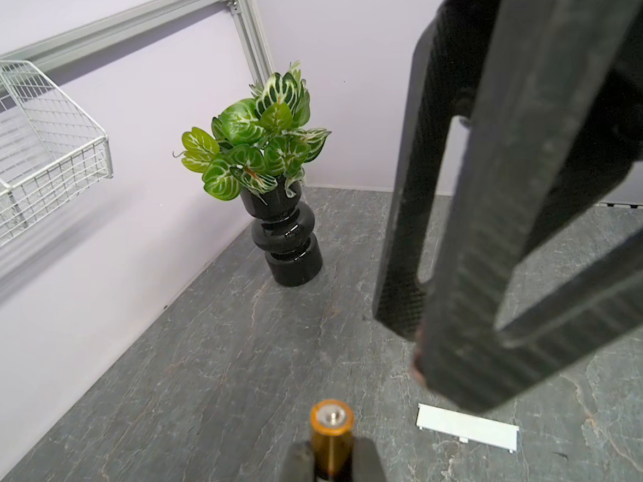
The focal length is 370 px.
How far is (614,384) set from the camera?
0.371 meters

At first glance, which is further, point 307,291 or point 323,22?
point 323,22

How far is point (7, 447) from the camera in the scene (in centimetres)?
49.4

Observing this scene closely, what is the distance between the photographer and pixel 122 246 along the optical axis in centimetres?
61.1

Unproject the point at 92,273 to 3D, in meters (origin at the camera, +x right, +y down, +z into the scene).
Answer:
(-0.358, 0.048, 0.572)

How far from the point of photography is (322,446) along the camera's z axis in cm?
8.0

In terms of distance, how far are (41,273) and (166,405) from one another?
250 mm

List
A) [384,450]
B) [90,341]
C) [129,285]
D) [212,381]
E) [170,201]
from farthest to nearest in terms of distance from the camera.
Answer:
[170,201]
[129,285]
[90,341]
[212,381]
[384,450]

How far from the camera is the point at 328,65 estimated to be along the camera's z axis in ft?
2.426

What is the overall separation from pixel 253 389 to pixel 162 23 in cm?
55.5

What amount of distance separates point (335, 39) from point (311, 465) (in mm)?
744

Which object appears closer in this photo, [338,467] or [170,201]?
[338,467]

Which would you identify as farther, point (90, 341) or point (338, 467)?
point (90, 341)

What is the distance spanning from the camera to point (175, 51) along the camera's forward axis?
0.667 metres

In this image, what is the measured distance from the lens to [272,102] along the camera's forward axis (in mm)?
426

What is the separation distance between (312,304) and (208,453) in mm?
234

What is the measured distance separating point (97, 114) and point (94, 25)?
0.371ft

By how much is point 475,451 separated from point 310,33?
27.61 inches

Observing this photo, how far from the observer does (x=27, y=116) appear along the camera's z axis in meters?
0.477

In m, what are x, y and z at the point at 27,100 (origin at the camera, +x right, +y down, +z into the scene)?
(-0.373, -0.166, 0.472)

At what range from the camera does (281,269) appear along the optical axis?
59.4 cm

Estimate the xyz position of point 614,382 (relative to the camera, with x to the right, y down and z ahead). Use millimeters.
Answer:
(299, 136, 372)

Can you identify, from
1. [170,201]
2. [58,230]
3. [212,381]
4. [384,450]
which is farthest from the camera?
[170,201]
